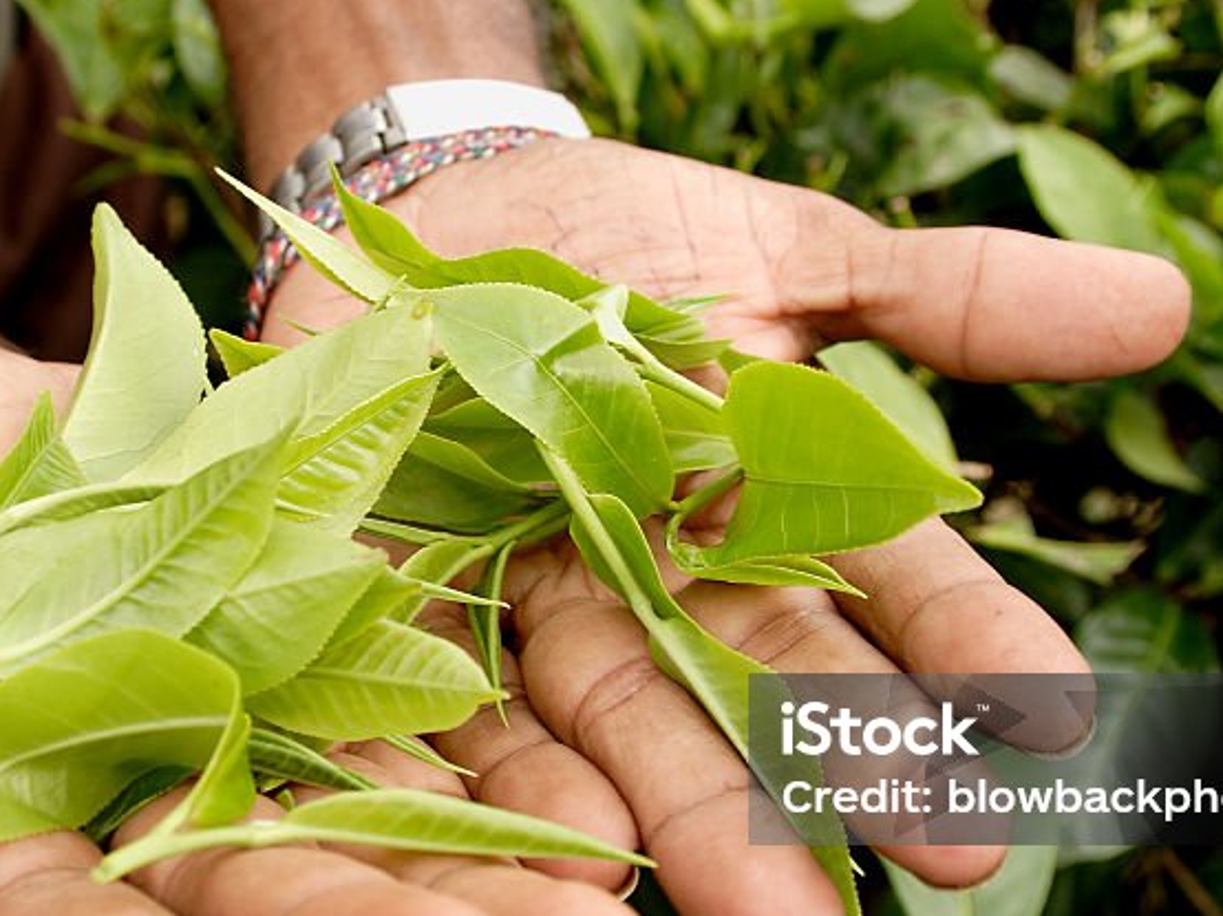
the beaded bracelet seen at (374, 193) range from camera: 483 mm.
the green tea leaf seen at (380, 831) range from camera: 326 mm.
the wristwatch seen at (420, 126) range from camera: 493 mm.
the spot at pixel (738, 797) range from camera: 361 mm.
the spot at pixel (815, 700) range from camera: 375 mm.
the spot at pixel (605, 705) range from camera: 381 mm.
